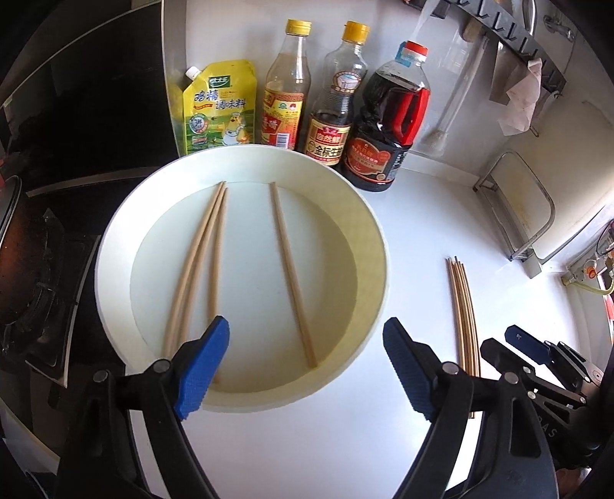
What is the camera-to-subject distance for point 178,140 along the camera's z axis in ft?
0.999

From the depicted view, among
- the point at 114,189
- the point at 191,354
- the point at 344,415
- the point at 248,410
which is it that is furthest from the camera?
the point at 114,189

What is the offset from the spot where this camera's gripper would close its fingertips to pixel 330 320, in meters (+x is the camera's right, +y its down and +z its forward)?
(0.024, 0.028, 0.097)

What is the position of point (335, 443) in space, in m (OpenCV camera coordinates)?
(0.029, 0.189, 0.182)

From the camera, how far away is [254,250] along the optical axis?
255mm

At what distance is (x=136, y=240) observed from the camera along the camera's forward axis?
0.734 feet

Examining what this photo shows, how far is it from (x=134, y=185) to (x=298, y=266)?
1.045 ft

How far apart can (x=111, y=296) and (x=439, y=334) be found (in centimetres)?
37.8

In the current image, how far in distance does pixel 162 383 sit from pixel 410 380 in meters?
0.093

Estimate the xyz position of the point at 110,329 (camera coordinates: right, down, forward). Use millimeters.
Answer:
(-157, 58, 132)

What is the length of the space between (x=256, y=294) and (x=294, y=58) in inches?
11.74

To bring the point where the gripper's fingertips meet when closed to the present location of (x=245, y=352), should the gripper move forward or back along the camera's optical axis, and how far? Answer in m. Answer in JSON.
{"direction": "forward", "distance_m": 0.068}

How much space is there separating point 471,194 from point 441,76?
299mm

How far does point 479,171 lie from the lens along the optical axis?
436 mm

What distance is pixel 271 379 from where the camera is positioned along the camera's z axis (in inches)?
7.43

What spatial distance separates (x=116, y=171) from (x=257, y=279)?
14.05 inches

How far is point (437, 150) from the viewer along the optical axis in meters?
0.391

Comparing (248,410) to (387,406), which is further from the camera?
(387,406)

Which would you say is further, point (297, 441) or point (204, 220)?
point (204, 220)

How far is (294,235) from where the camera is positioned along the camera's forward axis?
0.274 metres

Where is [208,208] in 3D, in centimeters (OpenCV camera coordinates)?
(-12.0, -6.0, 26.8)

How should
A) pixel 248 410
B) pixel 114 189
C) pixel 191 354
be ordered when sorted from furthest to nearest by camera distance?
pixel 114 189 > pixel 248 410 > pixel 191 354

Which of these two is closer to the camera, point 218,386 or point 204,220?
point 218,386

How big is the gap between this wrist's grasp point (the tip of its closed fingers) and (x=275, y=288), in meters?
0.110

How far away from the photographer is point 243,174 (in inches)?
11.61

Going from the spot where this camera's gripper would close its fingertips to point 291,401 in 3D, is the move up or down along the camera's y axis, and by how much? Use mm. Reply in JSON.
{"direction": "down", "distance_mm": 60}

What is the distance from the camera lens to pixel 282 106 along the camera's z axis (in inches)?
10.67
